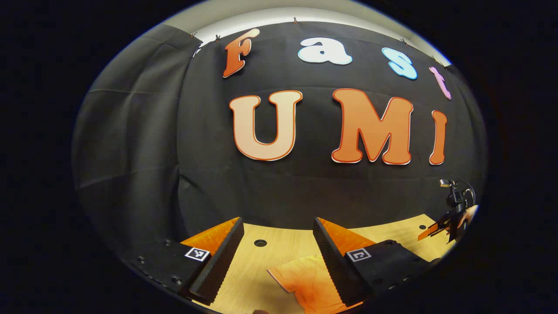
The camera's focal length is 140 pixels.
Distance of pixel x=170, y=103 from the lens? Answer: 48.8 cm
Pixel x=233, y=200 and pixel x=346, y=92: which one is nearer to the camera? Answer: pixel x=346, y=92
Let me know the depth of pixel x=198, y=208. Answer: 59.3 cm
How far off is pixel x=198, y=208 from pixel x=346, y=92? Answer: 89.1 cm
depth from camera for pixel x=221, y=170 Answer: 62.3 cm
Compute the depth of pixel x=302, y=80 in camera coordinates. Answer: 46.3 cm
What's the depth of pixel x=279, y=58 in this frame? Answer: 47.0 cm
